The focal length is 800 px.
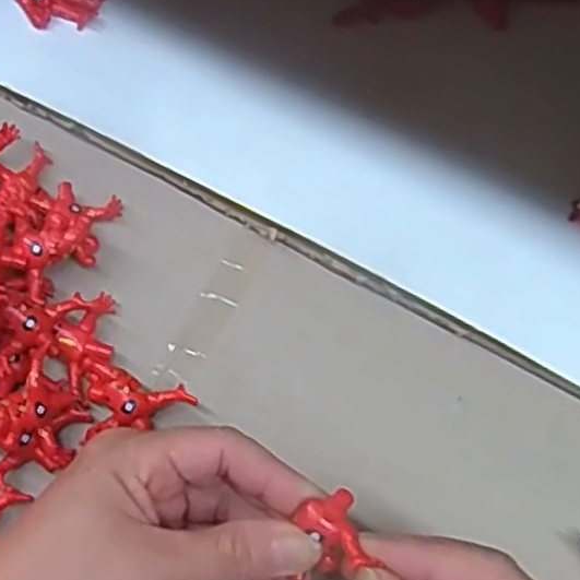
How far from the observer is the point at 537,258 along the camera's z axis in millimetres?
380

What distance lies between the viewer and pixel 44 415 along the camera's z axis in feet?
1.017

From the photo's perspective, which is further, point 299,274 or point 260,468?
point 299,274

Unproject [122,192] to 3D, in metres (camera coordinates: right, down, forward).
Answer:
(-0.079, -0.046, 0.374)

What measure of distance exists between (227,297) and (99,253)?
0.062 m

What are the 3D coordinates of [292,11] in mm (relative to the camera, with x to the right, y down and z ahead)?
(0, -141, 413)

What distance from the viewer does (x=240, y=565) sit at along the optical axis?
0.272 metres

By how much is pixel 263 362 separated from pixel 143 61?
0.162m

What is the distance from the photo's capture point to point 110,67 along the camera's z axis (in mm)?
388

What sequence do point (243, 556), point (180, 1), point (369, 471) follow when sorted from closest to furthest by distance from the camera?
point (243, 556) → point (369, 471) → point (180, 1)

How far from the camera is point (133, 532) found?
0.263 metres

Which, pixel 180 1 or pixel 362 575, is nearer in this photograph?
pixel 362 575

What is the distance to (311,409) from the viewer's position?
0.351m

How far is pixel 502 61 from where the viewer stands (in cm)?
41.8

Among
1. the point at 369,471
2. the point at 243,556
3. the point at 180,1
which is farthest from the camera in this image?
the point at 180,1

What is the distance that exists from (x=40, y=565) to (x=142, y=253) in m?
0.157

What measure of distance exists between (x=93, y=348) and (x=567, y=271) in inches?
8.35

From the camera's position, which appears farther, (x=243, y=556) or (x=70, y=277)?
(x=70, y=277)

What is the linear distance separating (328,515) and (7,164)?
0.216 m

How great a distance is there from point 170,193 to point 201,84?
6.2 centimetres

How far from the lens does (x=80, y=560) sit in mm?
254

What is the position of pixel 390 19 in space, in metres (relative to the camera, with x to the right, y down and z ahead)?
(0.049, -0.136, 0.416)

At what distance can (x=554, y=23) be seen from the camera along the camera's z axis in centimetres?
42.3
